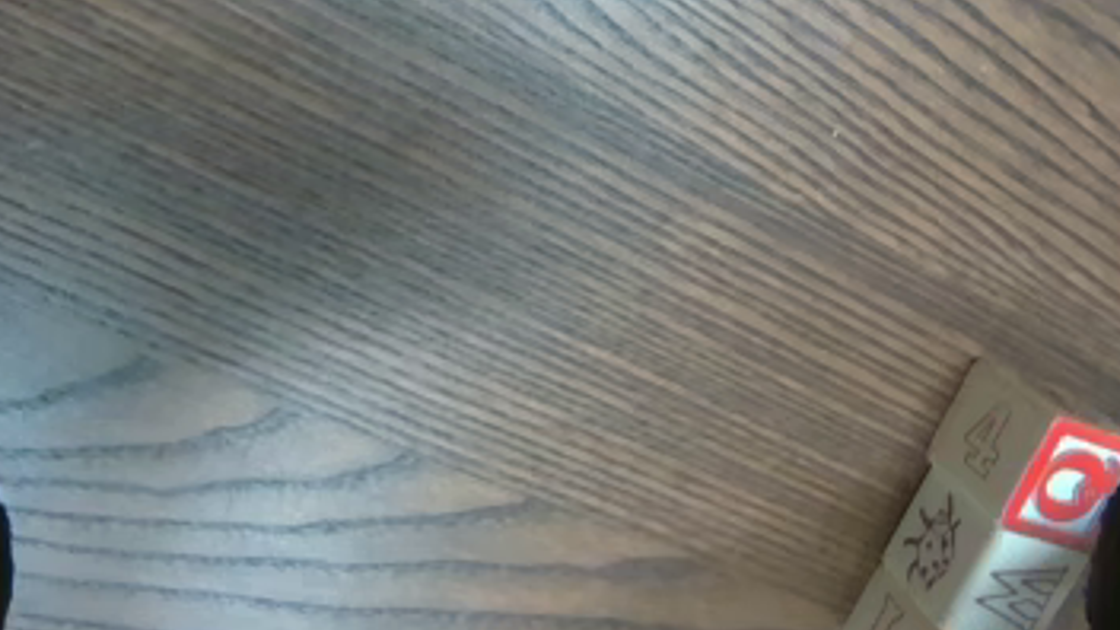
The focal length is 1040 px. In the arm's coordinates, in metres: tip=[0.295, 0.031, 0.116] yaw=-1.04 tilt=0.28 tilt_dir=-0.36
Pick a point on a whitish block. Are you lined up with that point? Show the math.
Whitish block: pixel (1029, 459)
Spot straight below the gripper: (397, 168)
Offset right in the picture ≈ 0.138 m
Offset up in the picture ≈ -0.068 m
Picture right, in the arm's axes = (cos(yaw), sin(yaw)) = (cos(-1.04), sin(-1.04)) = (0.506, -0.862)
Picture up, in the arm's axes = (-sin(yaw), cos(yaw)) = (0.862, 0.506)
Move = offset right × picture right + offset up × picture up = 0.138 × (0.506, -0.862) + (-0.068) × (0.862, 0.506) = (0.011, -0.153) m
New position = tip + move = (0.295, 0.031) + (0.011, -0.153) = (0.306, -0.122) m
Distance to move = √(0.011² + (-0.153)²) = 0.153 m
Lined up (within 0.02 m)? 0.153 ≥ 0.02, so no
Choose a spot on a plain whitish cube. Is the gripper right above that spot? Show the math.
Plain whitish cube: pixel (987, 580)
Spot straight below the gripper: (397, 168)
Offset right in the picture ≈ 0.133 m
Offset up in the picture ≈ -0.100 m
Picture right, in the arm's axes = (cos(yaw), sin(yaw)) = (cos(-1.04), sin(-1.04)) = (0.506, -0.862)
Picture up, in the arm's axes = (-sin(yaw), cos(yaw)) = (0.862, 0.506)
Move = offset right × picture right + offset up × picture up = 0.133 × (0.506, -0.862) + (-0.100) × (0.862, 0.506) = (-0.019, -0.165) m
New position = tip + move = (0.295, 0.031) + (-0.019, -0.165) = (0.276, -0.134) m
Distance to move = √((-0.019)² + (-0.165)²) = 0.166 m
Lined up (within 0.02 m)? 0.166 ≥ 0.02, so no
